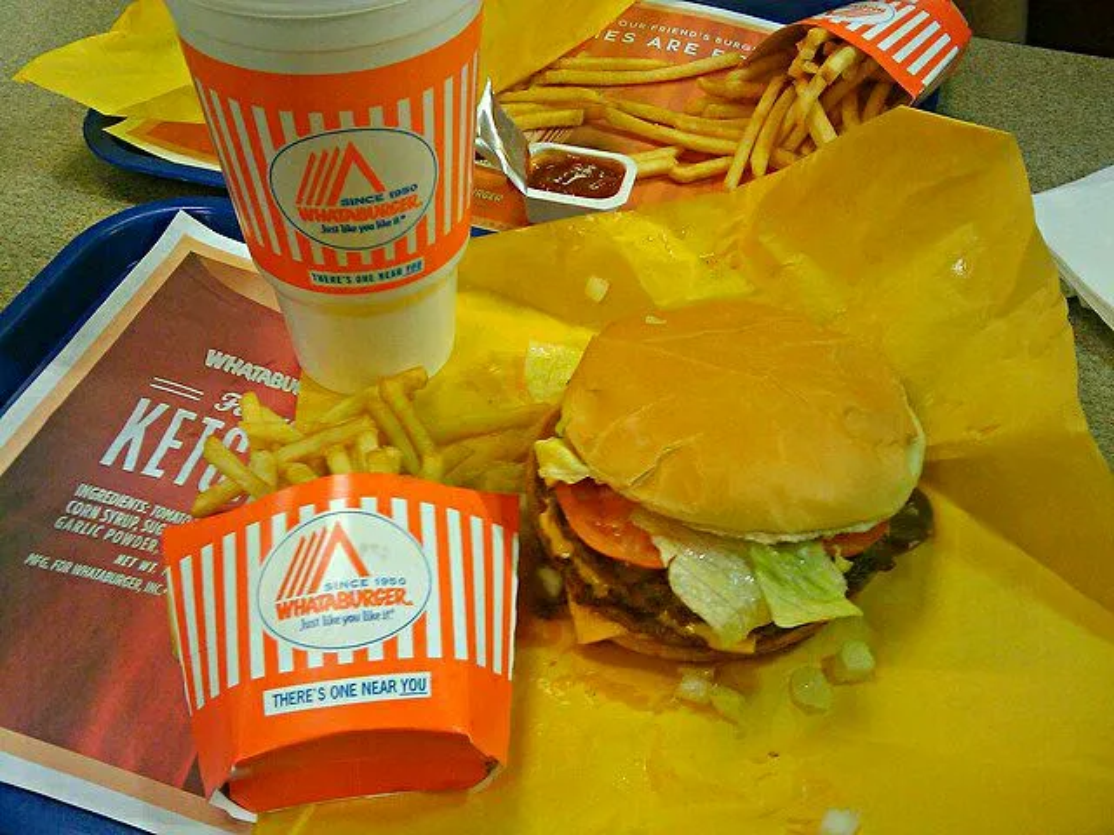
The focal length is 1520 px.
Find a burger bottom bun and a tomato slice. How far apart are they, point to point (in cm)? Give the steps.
Burger bottom bun: pixel (714, 653), depth ~ 51.4 cm
Tomato slice: pixel (606, 522), depth ~ 50.8 cm
Offset in the image plane ~ 5.8 cm
Depth offset = 51.4 - 50.8 = 0.6 cm
Distance = sqrt(offset in the image plane**2 + depth offset**2) = sqrt(5.8**2 + 0.6**2) = 5.8 cm
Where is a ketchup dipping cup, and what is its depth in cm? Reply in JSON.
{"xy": [577, 202], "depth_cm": 63.8}
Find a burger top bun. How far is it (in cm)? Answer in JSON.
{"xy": [744, 423], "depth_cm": 49.6}
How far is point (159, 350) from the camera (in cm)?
59.3
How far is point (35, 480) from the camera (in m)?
0.546
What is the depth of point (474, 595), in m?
0.466
